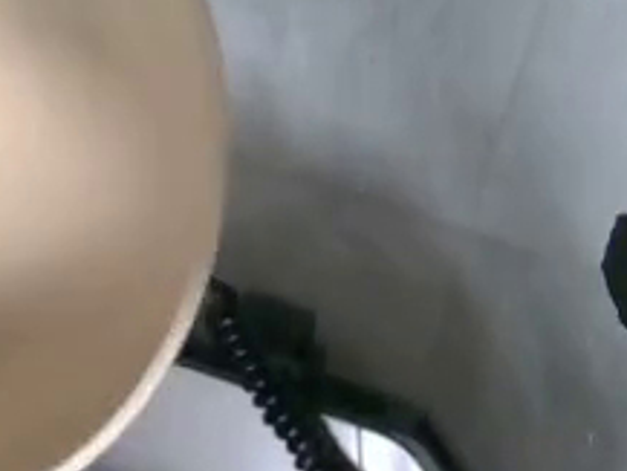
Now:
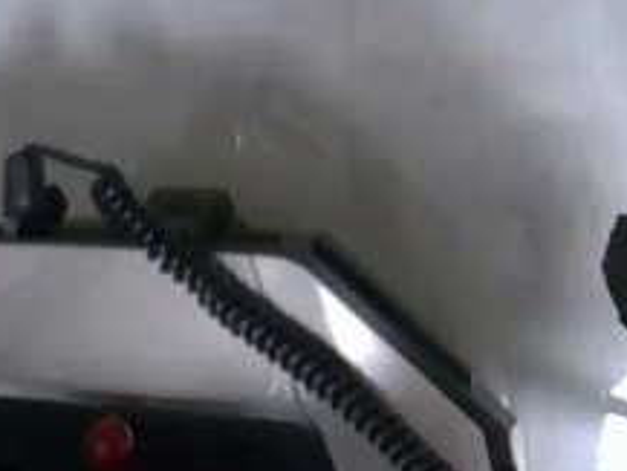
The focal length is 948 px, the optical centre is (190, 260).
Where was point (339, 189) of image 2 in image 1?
[423, 348]
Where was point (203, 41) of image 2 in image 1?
[324, 166]
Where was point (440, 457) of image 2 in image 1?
out of view
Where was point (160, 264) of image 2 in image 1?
[260, 430]
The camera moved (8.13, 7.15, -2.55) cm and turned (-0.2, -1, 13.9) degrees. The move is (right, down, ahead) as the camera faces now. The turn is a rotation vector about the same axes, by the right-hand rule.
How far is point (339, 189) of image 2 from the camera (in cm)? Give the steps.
Match in image 1: (423, 348)
Lens distortion: small
Without the rotation = (423, 348) rotated by (0.2, 1, -13.9) degrees = (454, 284)
Shift in x = 454 - 339 = 115 px
Pixels from centre = 454 - 190 = 264 px
Depth = (focal length × move right - pixels from centre × move ahead) / shift = (948 × 8.13 - 264 × (-2.55)) / 115 = (7707.24 - (-673.2)) / 115 = 8380.44 / 115 = 72.9 cm
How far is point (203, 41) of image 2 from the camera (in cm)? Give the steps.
Match in image 1: (324, 166)
Lens distortion: small
Without the rotation = (324, 166) rotated by (0.2, 1, -13.9) degrees = (314, 131)
Shift in x = 314 - 203 = 111 px
Pixels from centre = 314 - 190 = 124 px
Depth = (focal length × move right - pixels from centre × move ahead) / shift = (948 × 8.13 - 124 × (-2.55)) / 111 = (7707.24 - (-316.2)) / 111 = 8023.44 / 111 = 72.3 cm
